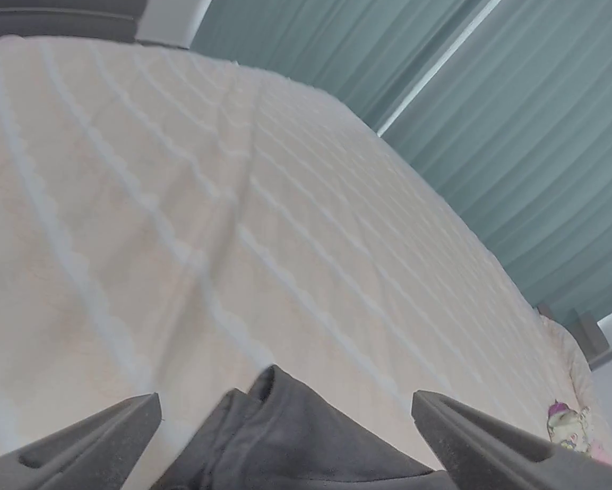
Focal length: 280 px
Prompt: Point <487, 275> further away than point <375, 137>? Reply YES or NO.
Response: NO

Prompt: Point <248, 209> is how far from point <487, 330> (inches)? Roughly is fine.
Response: 21 inches

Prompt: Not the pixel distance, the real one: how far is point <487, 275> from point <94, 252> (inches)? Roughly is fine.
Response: 39 inches

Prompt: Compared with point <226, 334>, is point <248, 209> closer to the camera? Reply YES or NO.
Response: NO

